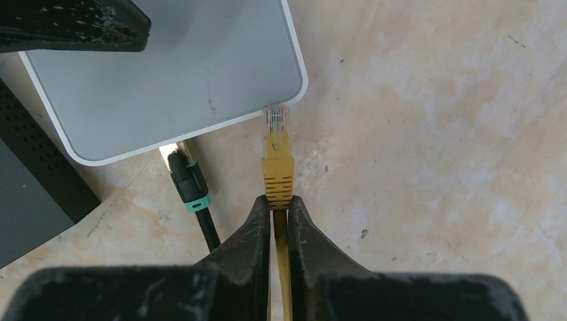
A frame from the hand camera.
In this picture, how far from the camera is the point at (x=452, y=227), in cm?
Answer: 18.4
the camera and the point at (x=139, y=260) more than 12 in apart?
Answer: no
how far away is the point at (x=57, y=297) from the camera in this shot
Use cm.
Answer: 3.2
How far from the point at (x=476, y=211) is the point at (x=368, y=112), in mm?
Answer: 89
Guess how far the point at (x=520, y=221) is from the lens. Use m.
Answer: 0.188
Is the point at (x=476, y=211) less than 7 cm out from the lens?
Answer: no
